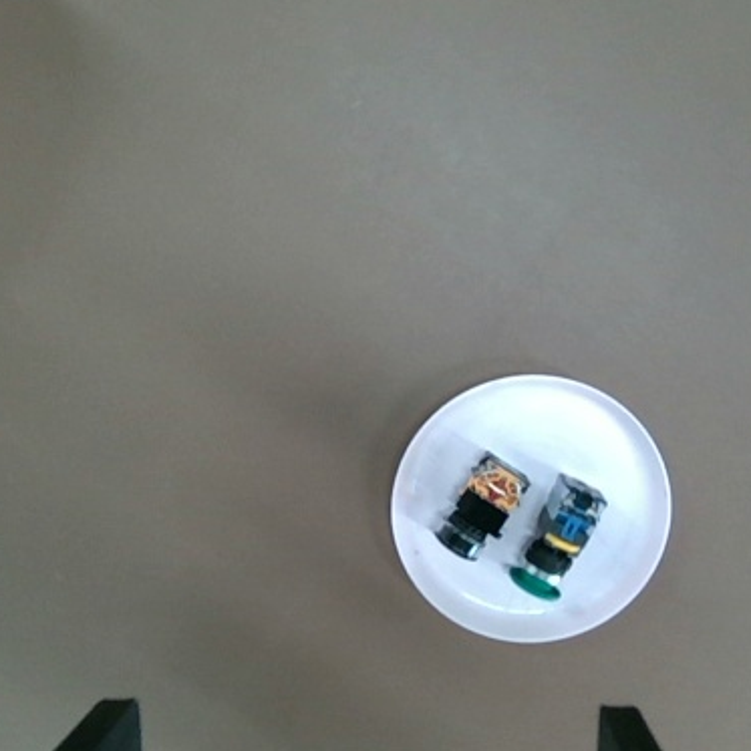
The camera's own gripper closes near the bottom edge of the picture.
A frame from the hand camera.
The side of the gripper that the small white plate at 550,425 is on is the right.
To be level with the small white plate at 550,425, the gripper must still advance 36.3 cm.
